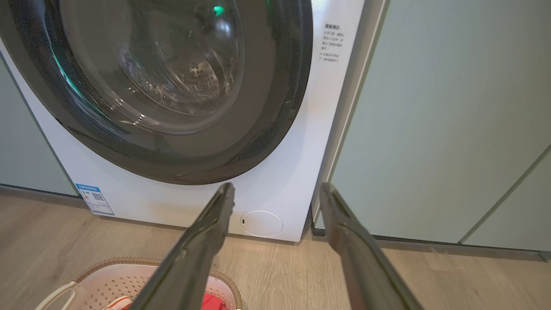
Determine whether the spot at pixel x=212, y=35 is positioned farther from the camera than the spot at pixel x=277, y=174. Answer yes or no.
no
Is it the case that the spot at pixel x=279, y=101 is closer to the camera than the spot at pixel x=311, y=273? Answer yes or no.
yes
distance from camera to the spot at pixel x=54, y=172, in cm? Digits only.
53.0
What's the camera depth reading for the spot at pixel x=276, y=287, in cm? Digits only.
51.6
